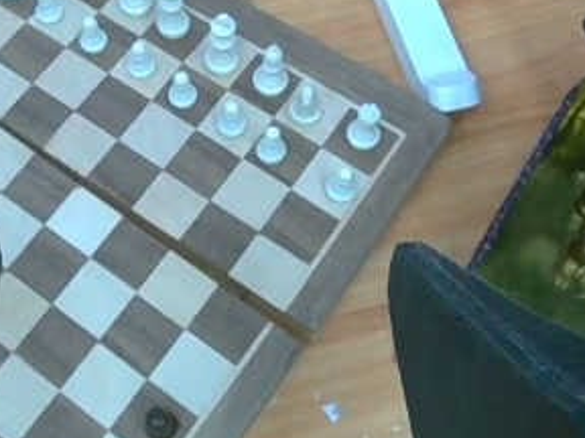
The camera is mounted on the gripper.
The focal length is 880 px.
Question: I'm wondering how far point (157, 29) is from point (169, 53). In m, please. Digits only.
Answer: 0.018

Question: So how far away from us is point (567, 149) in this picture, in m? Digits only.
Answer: 0.501

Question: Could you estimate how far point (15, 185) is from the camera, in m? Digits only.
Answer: 0.454

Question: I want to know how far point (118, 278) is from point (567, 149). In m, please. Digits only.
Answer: 0.256

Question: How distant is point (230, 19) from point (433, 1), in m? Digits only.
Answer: 0.134

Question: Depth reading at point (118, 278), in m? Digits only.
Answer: 0.440

